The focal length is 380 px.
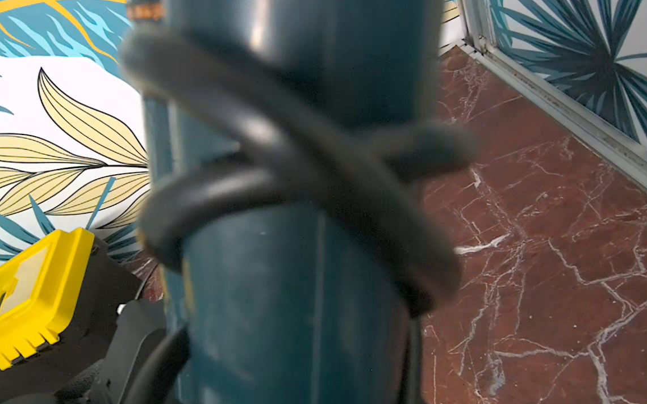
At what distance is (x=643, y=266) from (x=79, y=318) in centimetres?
67.5

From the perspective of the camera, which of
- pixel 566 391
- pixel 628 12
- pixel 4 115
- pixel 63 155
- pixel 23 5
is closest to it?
pixel 566 391

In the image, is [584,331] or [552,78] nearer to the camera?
[584,331]

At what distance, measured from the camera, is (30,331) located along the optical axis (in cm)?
49.4

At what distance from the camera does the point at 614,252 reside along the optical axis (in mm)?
395

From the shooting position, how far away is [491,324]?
40.3cm

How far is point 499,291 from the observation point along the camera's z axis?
1.374ft

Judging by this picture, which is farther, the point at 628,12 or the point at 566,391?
the point at 628,12

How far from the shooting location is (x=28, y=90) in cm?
56.8

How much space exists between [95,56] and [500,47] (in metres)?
0.666

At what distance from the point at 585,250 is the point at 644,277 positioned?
0.049 meters

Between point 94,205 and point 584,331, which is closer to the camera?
point 584,331

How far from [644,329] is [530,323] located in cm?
8.3

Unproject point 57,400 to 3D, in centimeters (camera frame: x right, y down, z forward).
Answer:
(-18.2, 12.6, 24.0)

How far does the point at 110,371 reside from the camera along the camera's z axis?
233mm

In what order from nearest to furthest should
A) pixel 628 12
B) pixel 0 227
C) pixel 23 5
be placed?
pixel 628 12 → pixel 23 5 → pixel 0 227

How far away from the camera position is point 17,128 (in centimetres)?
59.5

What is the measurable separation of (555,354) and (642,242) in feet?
0.434

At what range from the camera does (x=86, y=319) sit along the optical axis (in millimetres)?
535

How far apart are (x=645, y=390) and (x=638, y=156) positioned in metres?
0.269

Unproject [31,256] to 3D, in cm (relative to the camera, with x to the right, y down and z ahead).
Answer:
(-47.4, 8.2, 57.6)

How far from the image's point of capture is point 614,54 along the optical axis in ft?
1.508

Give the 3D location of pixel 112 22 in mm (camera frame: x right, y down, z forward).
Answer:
(-316, -249, 553)
